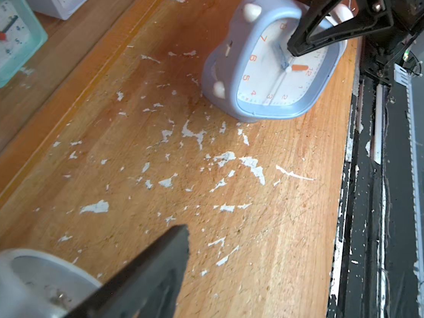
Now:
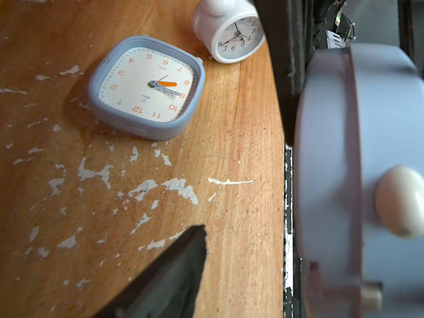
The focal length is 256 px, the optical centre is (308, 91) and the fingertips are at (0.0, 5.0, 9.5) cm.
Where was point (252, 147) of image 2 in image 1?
[316, 149]
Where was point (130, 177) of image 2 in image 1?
[216, 145]
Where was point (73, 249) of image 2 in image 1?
[168, 189]
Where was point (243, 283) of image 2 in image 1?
[293, 272]
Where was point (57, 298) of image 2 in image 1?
[151, 224]
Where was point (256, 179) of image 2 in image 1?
[316, 179]
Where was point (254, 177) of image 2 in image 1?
[314, 176]
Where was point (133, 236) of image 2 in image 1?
[211, 194]
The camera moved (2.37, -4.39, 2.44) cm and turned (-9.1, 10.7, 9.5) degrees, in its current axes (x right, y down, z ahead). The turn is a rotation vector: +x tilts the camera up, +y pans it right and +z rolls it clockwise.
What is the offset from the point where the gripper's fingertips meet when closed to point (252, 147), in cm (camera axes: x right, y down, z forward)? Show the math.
Match in image 1: (316, 149)
Lens distortion: small
With the camera's turn undone = (316, 149) rotated by (9.1, -10.7, -9.5) degrees = (274, 110)
Parallax in y = 110 - 147 = -37 px
Pixels from centre = 110 - 91 = 19 px
Depth = (focal length × move down - pixels from centre × move ahead) / parallax = (256 × (-4.39) - 19 × 2.44) / (-37) = (-1123.84 - 46.36) / (-37) = -1170.2 / (-37) = 31.6 cm
Right of the camera ≈ -6.9 cm
Down from the camera ≈ 6.4 cm
From the fingertips = (right, down, depth) - fingertips = (-6.9, 6.4, 31.6) - (0.0, 5.0, 9.5) = (-6.9, 1.4, 22.1) cm
If I closed now, would that point be between the fingertips? no
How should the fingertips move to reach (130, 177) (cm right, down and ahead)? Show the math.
Match in image 1: (216, 145)
Lens distortion: small
With the camera's turn undone = (216, 145) rotated by (9.1, -10.7, -9.5) degrees = (169, 126)
Parallax in y = 126 - 177 = -51 px
Pixels from centre = 126 - 91 = 35 px
Depth = (focal length × move down - pixels from centre × move ahead) / parallax = (256 × (-4.39) - 35 × 2.44) / (-51) = (-1123.84 - 85.4) / (-51) = -1209.24 / (-51) = 23.7 cm
Right of the camera ≈ -16.6 cm
Down from the camera ≈ 7.4 cm
From the fingertips = (right, down, depth) - fingertips = (-16.6, 7.4, 23.7) - (0.0, 5.0, 9.5) = (-16.6, 2.4, 14.2) cm
If I closed now, would that point be between the fingertips? no
